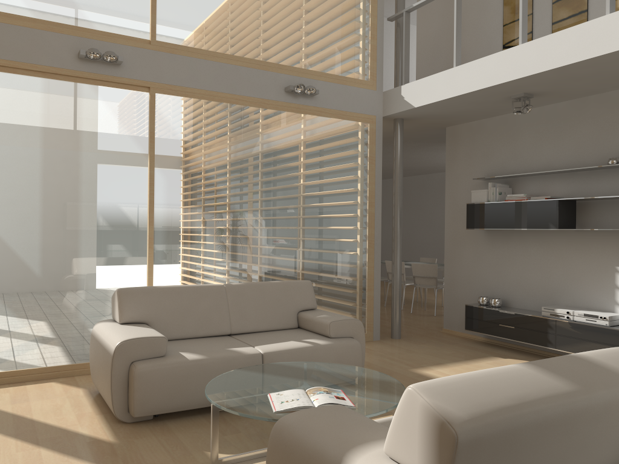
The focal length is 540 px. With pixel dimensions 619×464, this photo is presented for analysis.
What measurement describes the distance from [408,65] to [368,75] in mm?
480

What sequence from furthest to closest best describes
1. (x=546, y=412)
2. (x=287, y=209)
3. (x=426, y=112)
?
(x=426, y=112)
(x=287, y=209)
(x=546, y=412)

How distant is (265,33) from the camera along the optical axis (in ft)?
18.6

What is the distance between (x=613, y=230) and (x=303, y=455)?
4352 mm

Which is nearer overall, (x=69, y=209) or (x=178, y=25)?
(x=69, y=209)

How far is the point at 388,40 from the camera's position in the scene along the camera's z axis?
1027cm

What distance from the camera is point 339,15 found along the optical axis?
6.15 metres

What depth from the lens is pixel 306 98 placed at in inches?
233

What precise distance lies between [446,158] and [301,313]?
11.1ft

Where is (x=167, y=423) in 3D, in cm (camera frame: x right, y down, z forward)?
(-96, 129, 360)

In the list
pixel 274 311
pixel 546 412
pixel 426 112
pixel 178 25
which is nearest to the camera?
pixel 546 412

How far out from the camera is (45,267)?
4.64 meters

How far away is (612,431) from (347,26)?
533cm

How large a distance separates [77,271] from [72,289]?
6.2 inches

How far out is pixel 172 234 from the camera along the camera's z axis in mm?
5178

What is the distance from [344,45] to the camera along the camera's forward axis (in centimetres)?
618

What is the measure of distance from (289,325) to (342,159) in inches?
89.1

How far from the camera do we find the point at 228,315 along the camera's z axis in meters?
4.50

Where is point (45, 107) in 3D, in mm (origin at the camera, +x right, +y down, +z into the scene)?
(-2279, -1073, 4629)

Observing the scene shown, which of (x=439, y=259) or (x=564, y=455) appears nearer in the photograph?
(x=564, y=455)

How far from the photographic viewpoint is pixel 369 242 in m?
6.38

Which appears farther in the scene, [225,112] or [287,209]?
[287,209]

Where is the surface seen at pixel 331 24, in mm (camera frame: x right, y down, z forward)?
(251, -2359, 6089)
